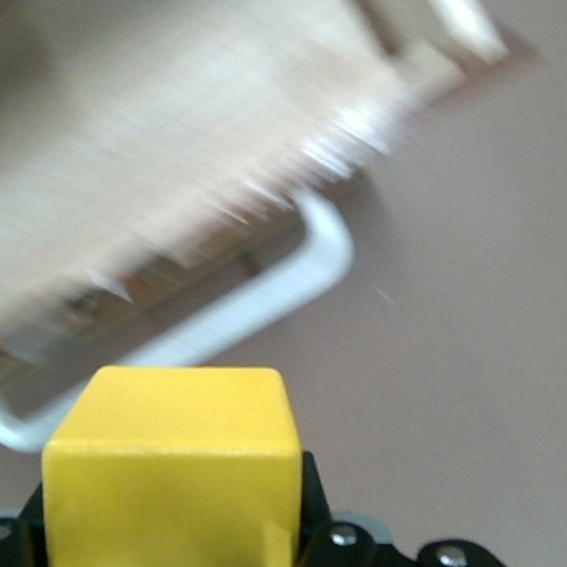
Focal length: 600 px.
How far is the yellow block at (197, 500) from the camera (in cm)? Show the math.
Actual span ~ 5.5 cm
Endpoints: (45, 500), (298, 500)
Span in the image = 298 - 45 = 253 px
Distance from the camera = focal length * actual span / span in the image = 600 * 5.5 / 253 = 13.0 cm
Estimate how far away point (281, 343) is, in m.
0.39
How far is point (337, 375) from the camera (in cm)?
39.0
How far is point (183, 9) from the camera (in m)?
0.27
